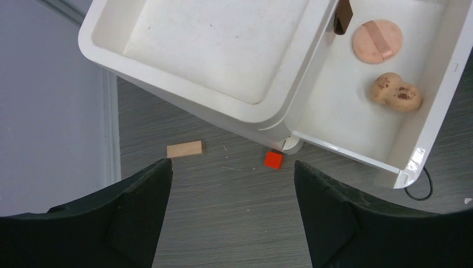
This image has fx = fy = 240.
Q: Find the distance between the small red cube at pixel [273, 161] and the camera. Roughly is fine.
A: Around 0.40m
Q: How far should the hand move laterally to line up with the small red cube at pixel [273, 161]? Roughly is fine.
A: Right: 0.06m
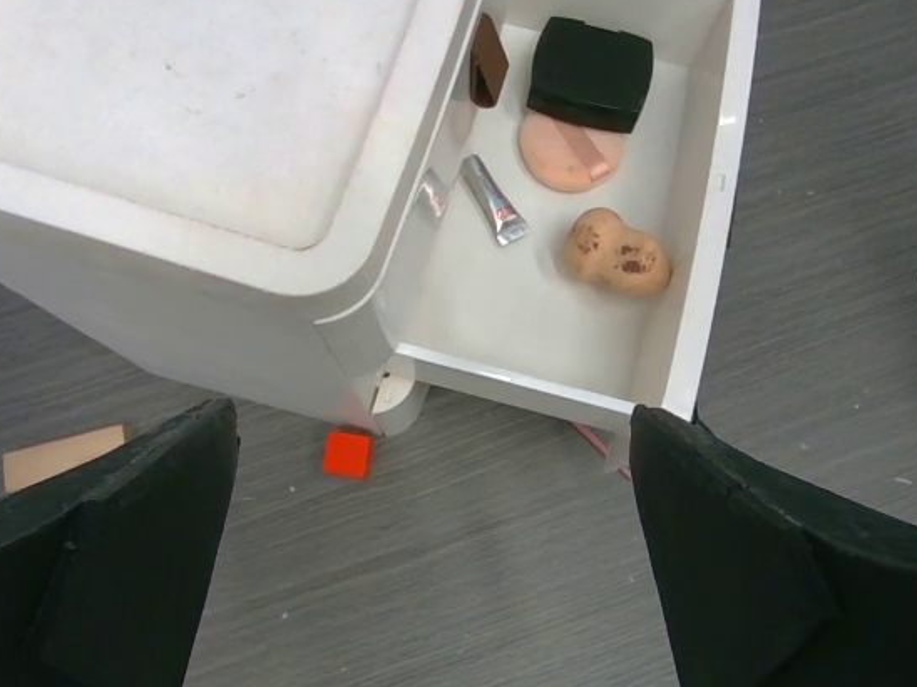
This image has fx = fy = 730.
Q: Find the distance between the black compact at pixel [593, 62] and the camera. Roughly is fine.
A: Around 0.40m
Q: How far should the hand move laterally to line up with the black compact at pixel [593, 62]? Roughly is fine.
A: Right: 0.09m
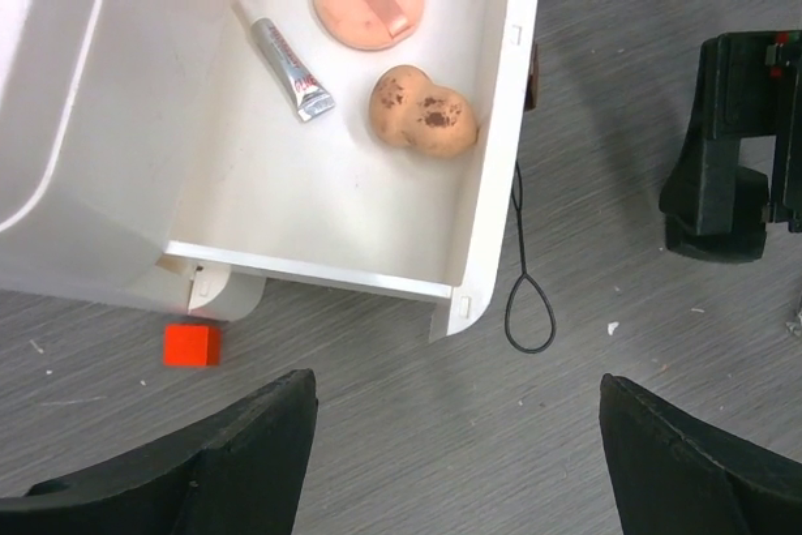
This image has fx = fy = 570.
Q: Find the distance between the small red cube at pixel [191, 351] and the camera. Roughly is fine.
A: Around 0.33m
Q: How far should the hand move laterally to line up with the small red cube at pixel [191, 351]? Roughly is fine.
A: Left: 0.16m
